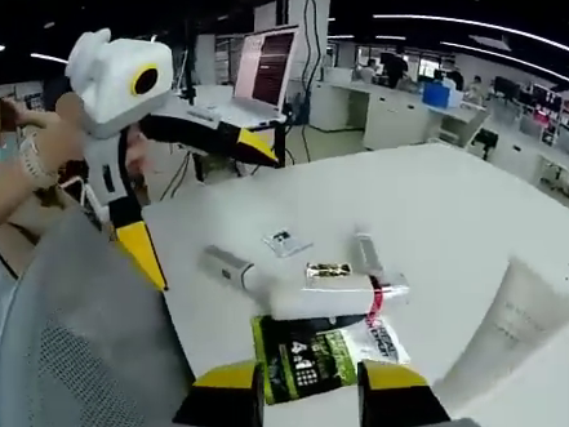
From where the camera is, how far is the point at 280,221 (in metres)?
0.484

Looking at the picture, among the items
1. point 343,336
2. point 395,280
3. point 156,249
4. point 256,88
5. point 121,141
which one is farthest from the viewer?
point 256,88

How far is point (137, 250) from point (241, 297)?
20.0cm

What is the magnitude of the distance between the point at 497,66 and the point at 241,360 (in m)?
5.734

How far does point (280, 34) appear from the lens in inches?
22.80

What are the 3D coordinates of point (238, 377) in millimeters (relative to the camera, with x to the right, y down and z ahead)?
(-19, 61, 88)

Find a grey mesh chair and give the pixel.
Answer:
(71,370)

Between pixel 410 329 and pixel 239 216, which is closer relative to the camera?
pixel 410 329

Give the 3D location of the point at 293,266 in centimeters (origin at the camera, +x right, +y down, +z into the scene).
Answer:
(1.2, 7.5, 38.2)

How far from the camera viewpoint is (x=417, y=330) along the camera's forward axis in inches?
10.73

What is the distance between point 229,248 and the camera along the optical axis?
419mm

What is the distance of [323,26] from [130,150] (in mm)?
4739

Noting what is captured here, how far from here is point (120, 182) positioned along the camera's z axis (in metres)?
0.169

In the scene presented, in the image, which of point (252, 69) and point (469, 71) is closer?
point (252, 69)

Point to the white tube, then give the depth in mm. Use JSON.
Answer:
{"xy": [507, 332], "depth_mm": 111}

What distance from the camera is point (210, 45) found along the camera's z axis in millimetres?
4311

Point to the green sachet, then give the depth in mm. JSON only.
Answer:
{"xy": [327, 347], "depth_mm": 260}

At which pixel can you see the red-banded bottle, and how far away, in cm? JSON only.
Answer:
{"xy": [358, 283], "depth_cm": 29.6}

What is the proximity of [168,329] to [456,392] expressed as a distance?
1.034 ft

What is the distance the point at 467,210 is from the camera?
51.8 centimetres

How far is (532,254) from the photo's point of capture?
14.81 inches
